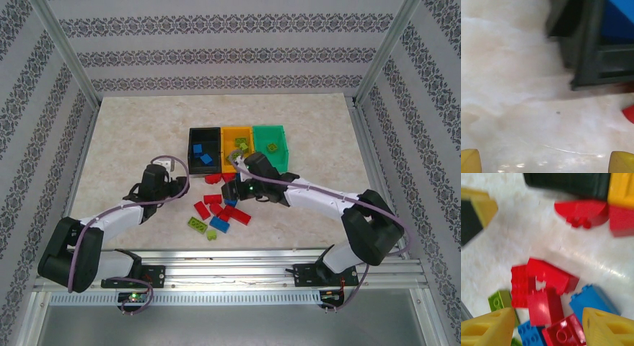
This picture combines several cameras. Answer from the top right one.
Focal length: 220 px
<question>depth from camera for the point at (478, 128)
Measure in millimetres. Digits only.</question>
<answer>144</answer>
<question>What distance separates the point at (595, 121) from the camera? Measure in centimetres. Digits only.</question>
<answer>17</answer>
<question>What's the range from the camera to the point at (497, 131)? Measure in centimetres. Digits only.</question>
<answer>15</answer>
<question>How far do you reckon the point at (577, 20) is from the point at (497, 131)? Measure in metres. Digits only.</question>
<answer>0.09</answer>
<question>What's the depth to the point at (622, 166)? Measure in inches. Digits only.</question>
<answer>3</answer>
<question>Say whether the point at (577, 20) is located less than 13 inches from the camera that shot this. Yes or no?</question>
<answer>Yes.</answer>
